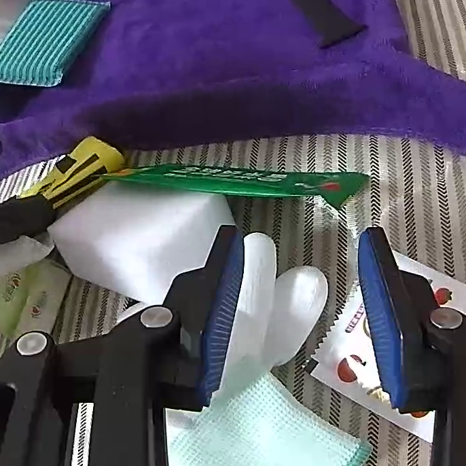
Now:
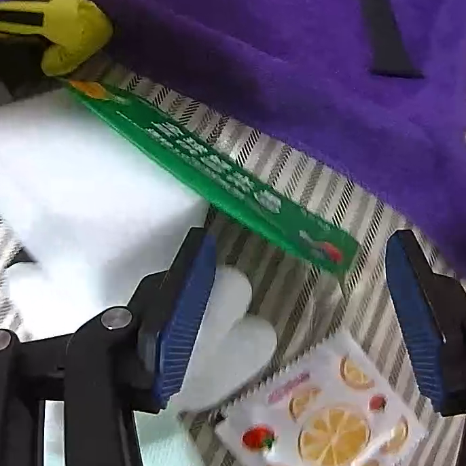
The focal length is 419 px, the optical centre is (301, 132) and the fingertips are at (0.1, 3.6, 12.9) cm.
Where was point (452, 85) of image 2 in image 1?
[376, 18]
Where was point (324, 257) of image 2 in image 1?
[321, 191]
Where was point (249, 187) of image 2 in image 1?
[256, 176]
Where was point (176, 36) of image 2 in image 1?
[160, 105]
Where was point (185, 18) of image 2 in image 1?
[167, 92]
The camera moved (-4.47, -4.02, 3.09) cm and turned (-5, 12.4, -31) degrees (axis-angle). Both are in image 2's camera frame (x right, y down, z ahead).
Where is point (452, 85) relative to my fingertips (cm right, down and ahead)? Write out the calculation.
Same point in image 1: (376, 18)
Lens distortion: small
Corrected for the turn = (376, 18) rotated by (5, -12.4, 31) degrees = (347, 15)
Shift in x = 347 - 452 = -105 px
Pixels from centre = 347 - 301 = 46 px
Depth = (focal length * move right - pixels from centre * move ahead) / shift = (419 * (-4.47) - 46 * 3.09) / (-105) = (-1872.93 - 142.14) / (-105) = -2015.07 / (-105) = 19.2 cm
Right of the camera ~ 7.3 cm
Down from the camera ~ -2.3 cm
Offset = (right, down, depth) - fingertips = (7.3, -2.3, 19.2) - (0.1, 3.6, 12.9) = (7.2, -5.9, 6.3) cm
Between the fingers? no
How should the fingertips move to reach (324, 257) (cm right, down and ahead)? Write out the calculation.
Same point in image 1: (321, 191)
Lens distortion: small
Corrected for the turn = (321, 191) rotated by (5, -12.4, 31) degrees = (210, 134)
Shift in y = 134 - 257 = -123 px
Pixels from centre = 134 - 132 = 2 px
Depth = (focal length * move down - pixels from centre * move ahead) / shift = (419 * (-4.02) - 2 * 3.09) / (-123) = (-1684.38 - 6.18) / (-123) = -1690.56 / (-123) = 13.7 cm
Right of the camera = (x - centre x) * depth / focal length = (324 - 301) * 13.7 / 419 = 0.8 cm
Down from the camera = (y - centre y) * depth / focal length = (257 - 132) * 13.7 / 419 = 4.1 cm
Offset = (right, down, depth) - fingertips = (0.8, 4.1, 13.7) - (0.1, 3.6, 12.9) = (0.7, 0.5, 0.8) cm
Between the fingers? maybe
